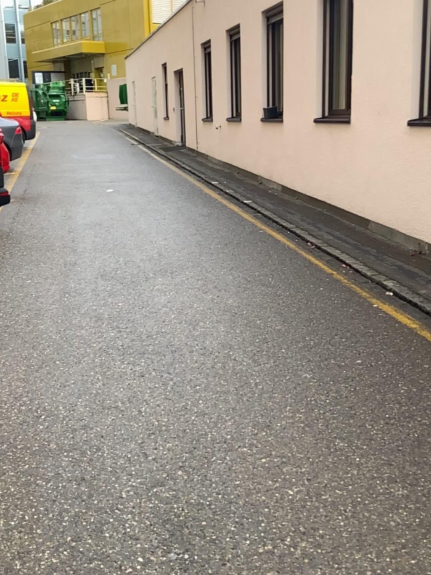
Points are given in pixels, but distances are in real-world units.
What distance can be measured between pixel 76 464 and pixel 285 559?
1016mm

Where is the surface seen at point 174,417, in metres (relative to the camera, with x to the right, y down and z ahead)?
(-0.20, 0.63, 3.33)

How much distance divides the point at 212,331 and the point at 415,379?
1.35 m

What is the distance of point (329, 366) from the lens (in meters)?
3.95

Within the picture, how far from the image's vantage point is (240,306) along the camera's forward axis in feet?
16.3

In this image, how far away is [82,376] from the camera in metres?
3.79

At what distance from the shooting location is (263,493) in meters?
2.71

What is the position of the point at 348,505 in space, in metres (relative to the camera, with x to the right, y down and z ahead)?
(0.51, 0.84, 2.63)

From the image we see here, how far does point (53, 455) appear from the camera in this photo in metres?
2.97

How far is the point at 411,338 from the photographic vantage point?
14.5 ft

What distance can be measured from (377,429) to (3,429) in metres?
1.75

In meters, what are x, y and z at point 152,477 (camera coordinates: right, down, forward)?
(-0.26, 0.78, 2.82)

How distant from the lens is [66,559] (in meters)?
2.33

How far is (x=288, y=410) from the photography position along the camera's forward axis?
3404 mm

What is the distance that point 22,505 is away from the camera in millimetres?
2615
